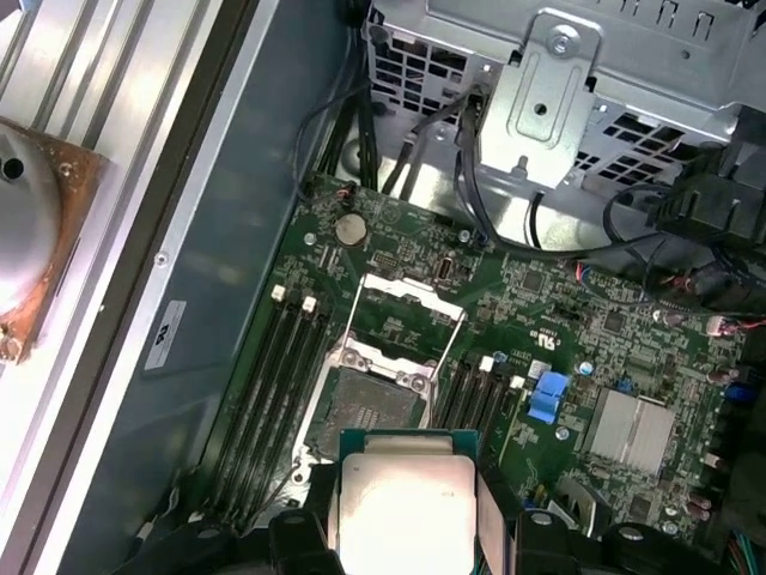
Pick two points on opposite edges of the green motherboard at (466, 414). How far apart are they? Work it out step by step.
Real size ≈ 29.7 cm
Edge pixels: (247, 337), (688, 493)
Size in the image = √((688 − 247)² + (493 − 337)²) = 468 px
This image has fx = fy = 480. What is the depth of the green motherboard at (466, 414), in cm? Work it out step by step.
Distance = focal length × real size / size in the image = 480 × 29.7 / 468 = 30.5 cm
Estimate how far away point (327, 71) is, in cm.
28.5
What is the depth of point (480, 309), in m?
0.304
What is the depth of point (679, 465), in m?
0.298
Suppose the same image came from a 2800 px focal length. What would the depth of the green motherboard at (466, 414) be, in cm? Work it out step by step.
Distance = focal length × real size / size in the image = 2800 × 29.7 / 468 = 177.7 cm
